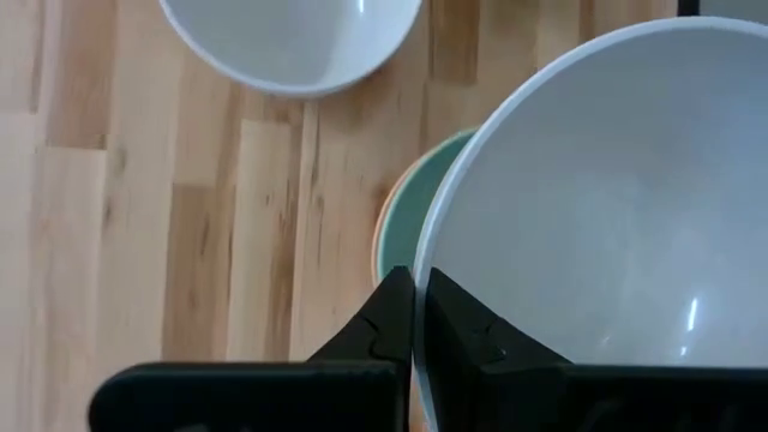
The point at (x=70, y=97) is 0.0 cm above the table.
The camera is 29.1 cm above the table.
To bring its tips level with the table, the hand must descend 18.4 cm.
